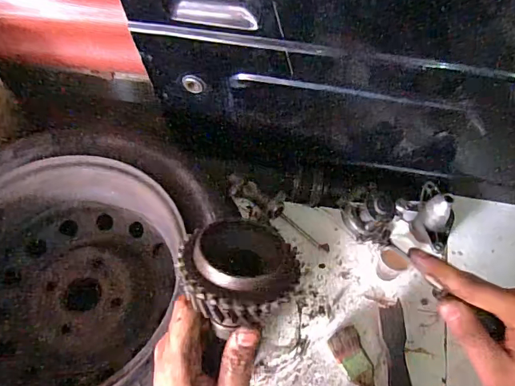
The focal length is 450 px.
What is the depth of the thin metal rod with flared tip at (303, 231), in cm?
86.0
